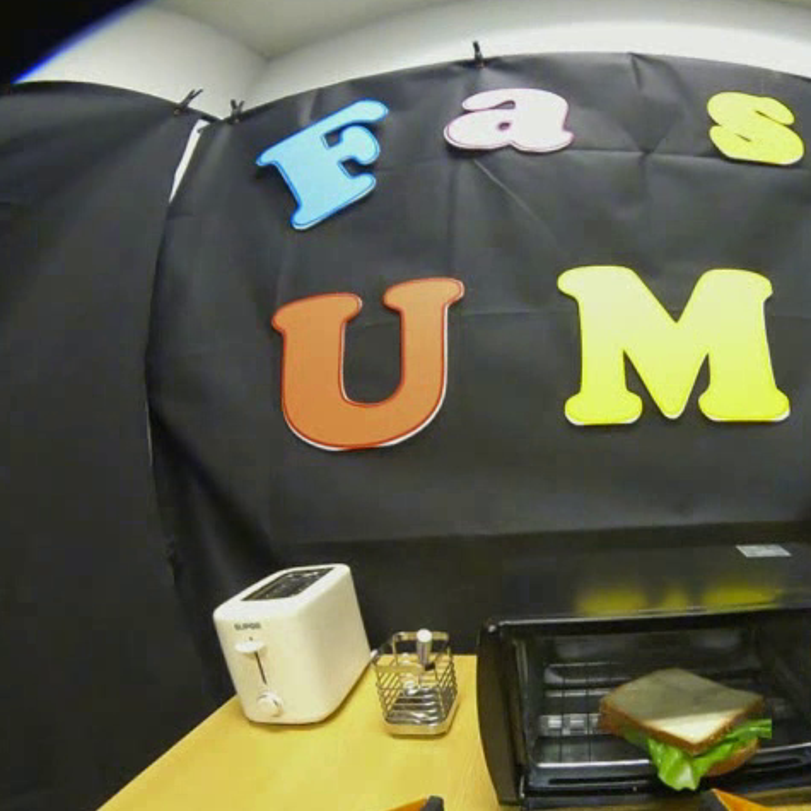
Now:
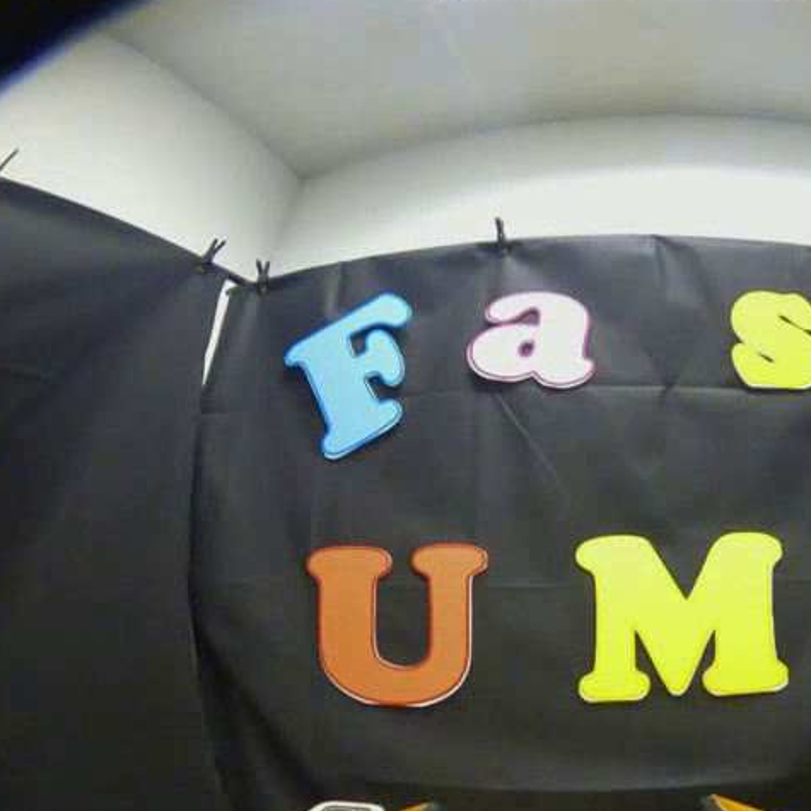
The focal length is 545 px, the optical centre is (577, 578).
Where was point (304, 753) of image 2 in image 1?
[260, 520]
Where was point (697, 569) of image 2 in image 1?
[685, 296]
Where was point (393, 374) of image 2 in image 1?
[368, 155]
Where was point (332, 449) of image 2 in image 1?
[302, 221]
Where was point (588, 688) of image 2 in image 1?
[575, 410]
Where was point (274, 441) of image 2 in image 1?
[241, 228]
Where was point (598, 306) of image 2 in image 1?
[575, 96]
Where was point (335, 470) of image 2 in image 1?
[304, 238]
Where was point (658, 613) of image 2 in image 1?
[647, 335]
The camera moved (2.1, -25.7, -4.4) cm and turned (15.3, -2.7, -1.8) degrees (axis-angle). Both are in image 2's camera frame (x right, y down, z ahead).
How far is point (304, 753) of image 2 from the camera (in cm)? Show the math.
Same point in image 1: (260, 520)
Lens distortion: too large to triangulate
Depth by eye ≈ 84.8 cm
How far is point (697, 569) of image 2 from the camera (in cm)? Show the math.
Same point in image 1: (685, 296)
Lens distortion: too large to triangulate
Depth by eye ≈ 88.1 cm
